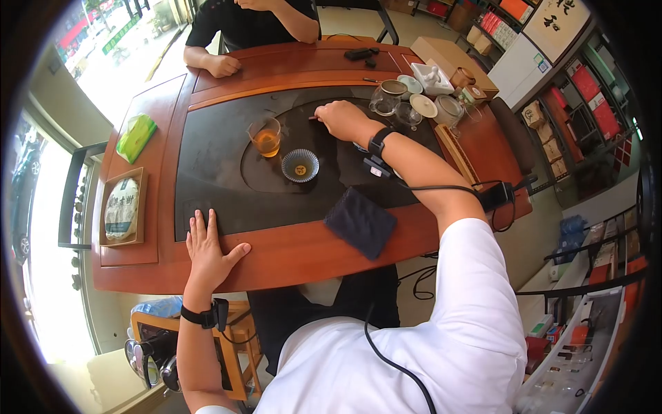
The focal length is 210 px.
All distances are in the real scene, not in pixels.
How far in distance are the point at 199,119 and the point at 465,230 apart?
69.8 centimetres

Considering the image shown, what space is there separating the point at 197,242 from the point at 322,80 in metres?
0.574

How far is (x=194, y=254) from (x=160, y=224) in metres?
0.150

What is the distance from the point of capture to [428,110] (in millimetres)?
527

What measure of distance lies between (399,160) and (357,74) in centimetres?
44.4

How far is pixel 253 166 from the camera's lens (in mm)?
491

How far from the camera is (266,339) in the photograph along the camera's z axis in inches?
19.89

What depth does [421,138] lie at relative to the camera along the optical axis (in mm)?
576

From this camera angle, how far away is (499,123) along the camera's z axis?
691 mm

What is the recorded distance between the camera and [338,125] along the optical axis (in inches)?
16.50

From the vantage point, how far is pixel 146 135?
1.426ft

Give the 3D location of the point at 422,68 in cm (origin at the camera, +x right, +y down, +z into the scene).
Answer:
(30.9, -46.7, 55.5)

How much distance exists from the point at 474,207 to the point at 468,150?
45.9 cm

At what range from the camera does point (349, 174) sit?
51.3 cm

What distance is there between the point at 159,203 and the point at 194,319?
320 millimetres

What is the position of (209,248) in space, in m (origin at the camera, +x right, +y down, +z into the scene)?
(-0.243, 0.084, 0.369)

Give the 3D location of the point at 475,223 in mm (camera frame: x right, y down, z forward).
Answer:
(201, 24, 244)

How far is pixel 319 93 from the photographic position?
0.562m
